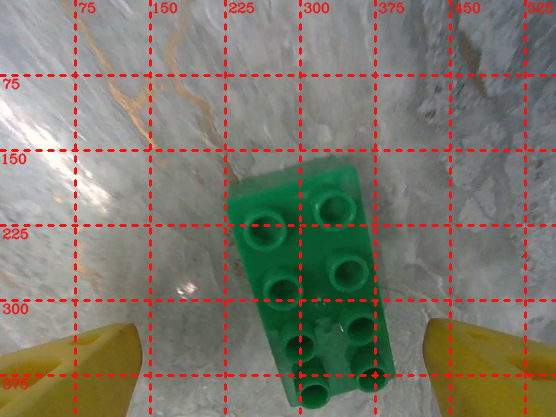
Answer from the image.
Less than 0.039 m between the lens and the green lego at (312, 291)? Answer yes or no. No
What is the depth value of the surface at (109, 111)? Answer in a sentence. Seen from the camera, the surface at (109, 111) lies at a depth of 0.09 m.
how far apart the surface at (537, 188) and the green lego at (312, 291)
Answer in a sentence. Measured in 3D, the distance from the surface at (537, 188) to the green lego at (312, 291) is 0.08 m.
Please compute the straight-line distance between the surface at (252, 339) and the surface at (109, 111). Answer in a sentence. As the crow flies, the surface at (252, 339) to the surface at (109, 111) is 0.08 m.
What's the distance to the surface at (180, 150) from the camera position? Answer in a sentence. The surface at (180, 150) has a depth from the camera of 0.09 m.
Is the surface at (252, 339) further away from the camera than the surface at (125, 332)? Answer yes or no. Yes
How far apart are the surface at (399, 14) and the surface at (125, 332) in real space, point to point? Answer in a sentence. From the surface at (399, 14) to the surface at (125, 332) it is 0.11 m.
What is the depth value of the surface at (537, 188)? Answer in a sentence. The distance from the camera to the surface at (537, 188) comes out to 0.10 m.
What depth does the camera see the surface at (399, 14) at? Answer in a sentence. Looking through the camera, the surface at (399, 14) is about 0.09 m away.
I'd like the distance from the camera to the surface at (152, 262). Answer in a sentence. From where the picture was taken, the surface at (152, 262) is about 0.10 m away.
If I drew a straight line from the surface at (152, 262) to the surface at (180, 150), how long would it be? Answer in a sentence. The 3D distance between the surface at (152, 262) and the surface at (180, 150) comes to 0.03 m.
